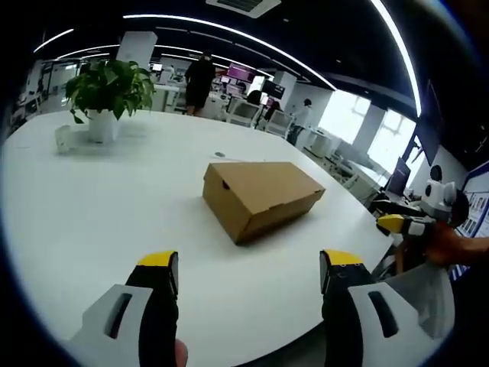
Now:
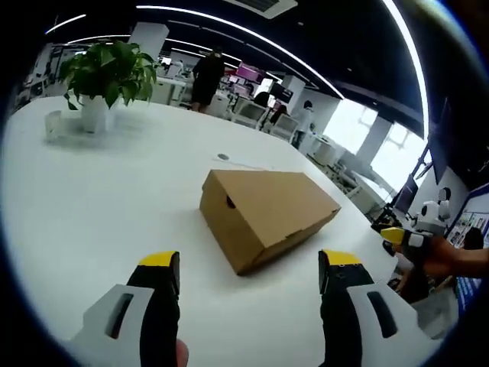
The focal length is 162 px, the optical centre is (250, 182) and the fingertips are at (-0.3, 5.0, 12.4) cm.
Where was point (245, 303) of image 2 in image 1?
[243, 268]
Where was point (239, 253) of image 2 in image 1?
[235, 224]
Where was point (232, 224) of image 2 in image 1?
[229, 202]
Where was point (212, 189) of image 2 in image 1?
[212, 179]
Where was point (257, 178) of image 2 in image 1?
[250, 168]
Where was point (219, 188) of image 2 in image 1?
[217, 177]
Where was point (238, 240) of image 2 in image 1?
[234, 214]
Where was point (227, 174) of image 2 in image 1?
[224, 166]
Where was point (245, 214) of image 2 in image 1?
[238, 193]
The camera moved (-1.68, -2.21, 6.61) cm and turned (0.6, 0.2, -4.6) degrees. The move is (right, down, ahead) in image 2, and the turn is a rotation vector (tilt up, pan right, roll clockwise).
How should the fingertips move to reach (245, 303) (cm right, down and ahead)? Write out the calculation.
In image 1: (243, 268)
Lens distortion: too large to triangulate
Estimated depth ≈ 18.1 cm
Right of the camera ≈ -0.7 cm
Down from the camera ≈ 17.2 cm
From the fingertips = (right, down, depth) - fingertips = (-0.7, 17.2, 18.1) - (-0.3, 5.0, 12.4) = (-0.4, 12.2, 5.7) cm
Would closing now pinch that exact spot? no
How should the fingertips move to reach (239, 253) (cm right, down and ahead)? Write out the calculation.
In image 1: (235, 224)
Lens distortion: too large to triangulate
Estimated depth ≈ 20.9 cm
Right of the camera ≈ -1.5 cm
Down from the camera ≈ 9.9 cm
From the fingertips = (right, down, depth) - fingertips = (-1.5, 9.9, 20.9) - (-0.3, 5.0, 12.4) = (-1.2, 4.9, 8.5) cm
Would closing now pinch that exact spot? no
